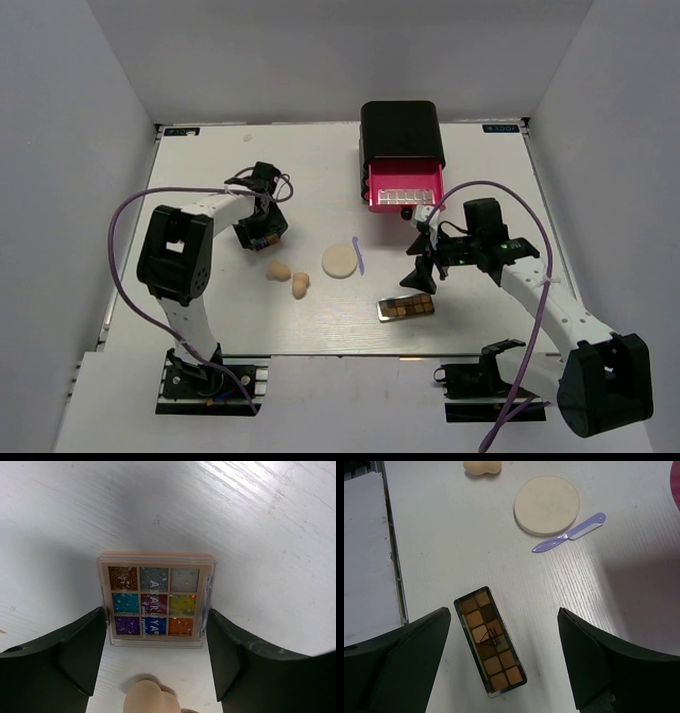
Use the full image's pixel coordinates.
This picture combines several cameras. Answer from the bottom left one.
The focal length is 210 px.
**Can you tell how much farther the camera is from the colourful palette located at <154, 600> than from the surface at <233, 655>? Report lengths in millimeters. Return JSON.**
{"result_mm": 52}

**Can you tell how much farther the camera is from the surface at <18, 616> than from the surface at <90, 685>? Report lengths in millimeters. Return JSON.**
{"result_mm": 39}

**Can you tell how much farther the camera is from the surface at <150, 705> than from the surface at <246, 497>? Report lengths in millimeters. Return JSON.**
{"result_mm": 56}

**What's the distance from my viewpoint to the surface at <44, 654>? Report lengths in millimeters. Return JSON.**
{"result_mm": 72}

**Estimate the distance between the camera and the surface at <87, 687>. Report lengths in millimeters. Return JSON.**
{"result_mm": 109}

